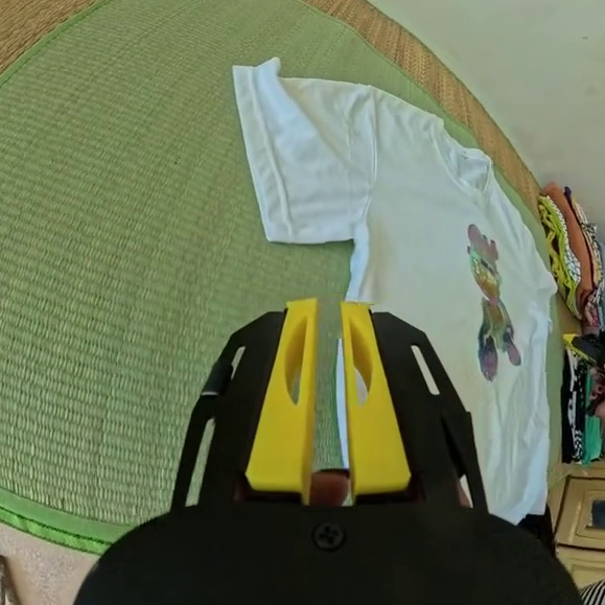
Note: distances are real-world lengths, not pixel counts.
direct distance point (x=308, y=97)–point (x=130, y=238) = 31 centimetres
camera depth of point (x=338, y=200) = 35 centimetres
point (x=473, y=133) depth beyond point (x=130, y=238) = 43 centimetres
point (x=543, y=284) depth from viewpoint = 70 centimetres
lens-to-point (x=308, y=97) distance = 36 centimetres
